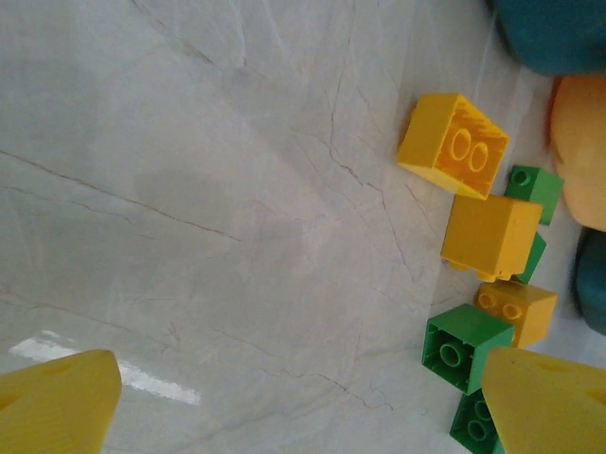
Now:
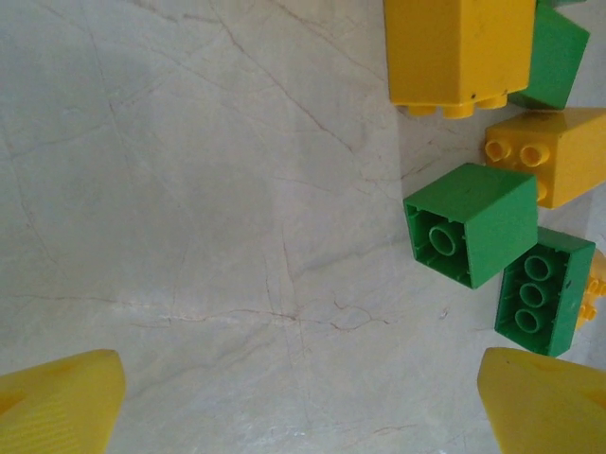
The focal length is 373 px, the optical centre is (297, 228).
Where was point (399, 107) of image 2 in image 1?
[443, 259]
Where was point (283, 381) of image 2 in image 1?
[320, 440]
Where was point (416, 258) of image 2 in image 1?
[423, 363]
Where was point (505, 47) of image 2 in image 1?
[519, 249]
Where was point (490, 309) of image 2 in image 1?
[451, 416]
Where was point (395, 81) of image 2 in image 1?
[448, 245]
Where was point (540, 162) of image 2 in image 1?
[515, 317]
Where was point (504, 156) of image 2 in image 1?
[490, 305]
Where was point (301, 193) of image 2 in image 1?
[380, 301]
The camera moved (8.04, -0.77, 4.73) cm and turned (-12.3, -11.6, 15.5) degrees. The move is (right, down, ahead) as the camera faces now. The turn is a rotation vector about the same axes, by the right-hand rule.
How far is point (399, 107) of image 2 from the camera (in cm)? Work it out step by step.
In image 1: (443, 259)
Lens distortion: small
Corrected for the turn = (443, 259) rotated by (12.3, 11.6, -15.5) degrees = (534, 121)
Parallax in x = 534 - 399 = 135 px
Pixels from centre = 534 - 297 = 237 px
Depth = (focal length * move right - pixels from centre * move ahead) / parallax = (373 * 8.04 - 237 * 4.73) / 135 = (2998.92 - 1121.01) / 135 = 1877.91 / 135 = 13.9 cm
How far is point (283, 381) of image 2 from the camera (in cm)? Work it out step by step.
In image 1: (320, 440)
Lens distortion: small
Corrected for the turn = (320, 440) rotated by (12.3, 11.6, -15.5) degrees = (435, 329)
Parallax in x = 435 - 283 = 152 px
Pixels from centre = 435 - 297 = 138 px
Depth = (focal length * move right - pixels from centre * move ahead) / parallax = (373 * 8.04 - 138 * 4.73) / 152 = (2998.92 - 652.74) / 152 = 2346.18 / 152 = 15.4 cm
